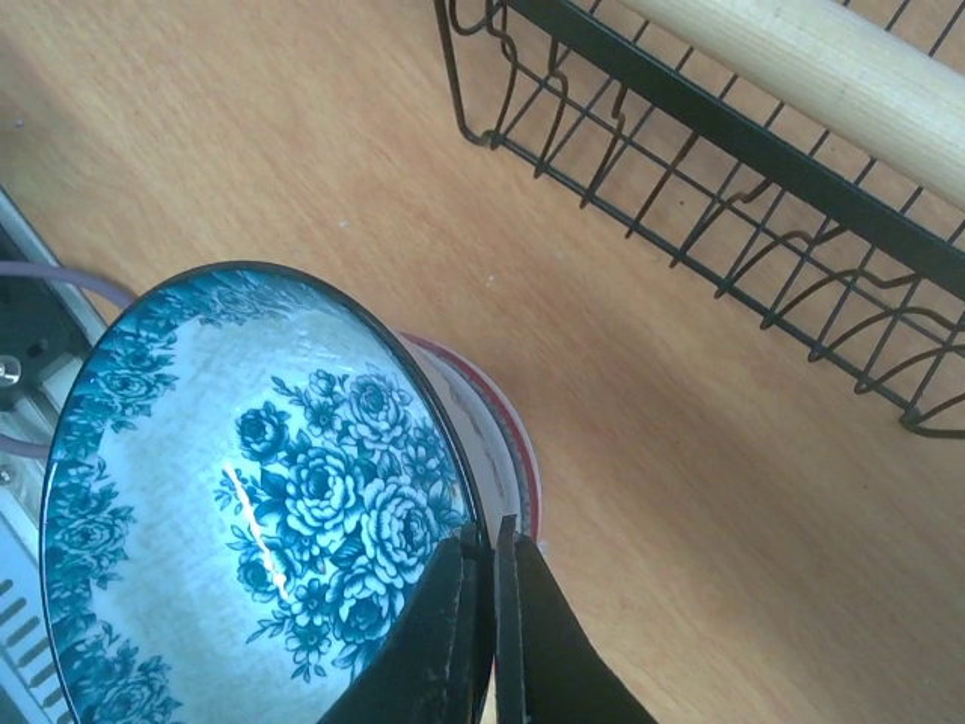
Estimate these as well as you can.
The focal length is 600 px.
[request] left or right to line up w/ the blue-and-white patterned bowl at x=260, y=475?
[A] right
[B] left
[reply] [B]
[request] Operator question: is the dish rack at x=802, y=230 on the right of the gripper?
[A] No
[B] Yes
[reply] [B]
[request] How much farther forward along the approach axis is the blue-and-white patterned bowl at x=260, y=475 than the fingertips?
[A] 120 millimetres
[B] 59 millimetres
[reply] [B]
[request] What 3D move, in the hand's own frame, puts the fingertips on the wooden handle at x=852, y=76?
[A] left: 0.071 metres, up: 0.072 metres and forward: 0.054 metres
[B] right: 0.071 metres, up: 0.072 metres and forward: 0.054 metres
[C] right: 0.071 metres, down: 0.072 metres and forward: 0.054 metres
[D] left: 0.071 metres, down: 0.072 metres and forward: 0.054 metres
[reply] [B]
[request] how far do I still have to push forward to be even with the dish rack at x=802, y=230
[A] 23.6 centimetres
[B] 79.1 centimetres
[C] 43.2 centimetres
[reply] [A]
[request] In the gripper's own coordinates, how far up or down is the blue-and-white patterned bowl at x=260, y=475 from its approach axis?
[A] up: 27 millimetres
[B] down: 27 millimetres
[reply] [B]
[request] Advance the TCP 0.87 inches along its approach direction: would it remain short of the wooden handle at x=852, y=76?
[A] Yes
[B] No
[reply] [A]
